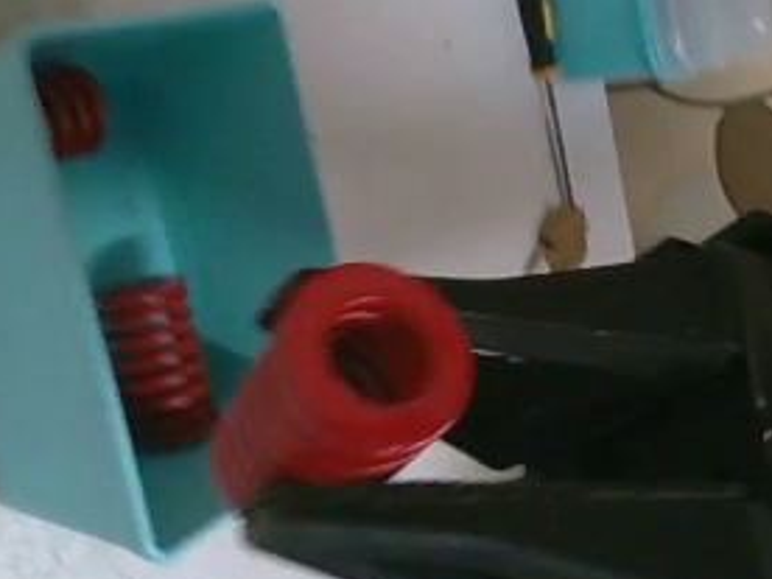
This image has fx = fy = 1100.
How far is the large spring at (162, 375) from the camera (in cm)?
36.0
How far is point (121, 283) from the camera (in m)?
0.376
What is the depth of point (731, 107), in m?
0.744
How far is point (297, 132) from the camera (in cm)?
35.5
